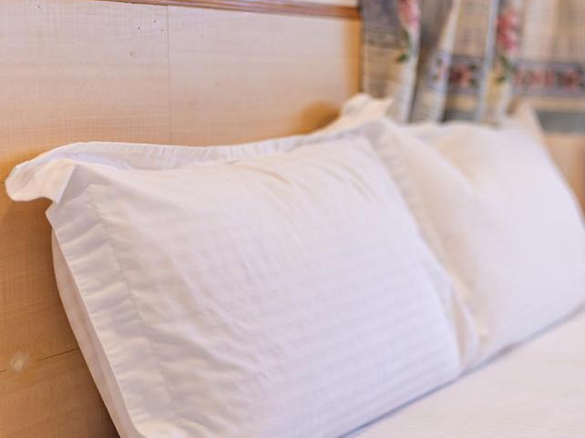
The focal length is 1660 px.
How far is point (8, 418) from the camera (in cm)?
208.5
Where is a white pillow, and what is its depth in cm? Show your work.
Location: (242, 305)
Edges: (56, 264), (459, 357)
Span in the image = sqrt((459 - 56)**2 + (357 - 264)**2) = 414 px
True span ~ 52.0 cm
Depth = focal length * true span / span in the image = 1660 * 52.0 / 414 = 208.5 cm
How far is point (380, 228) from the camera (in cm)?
227.7
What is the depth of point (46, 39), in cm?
211.1
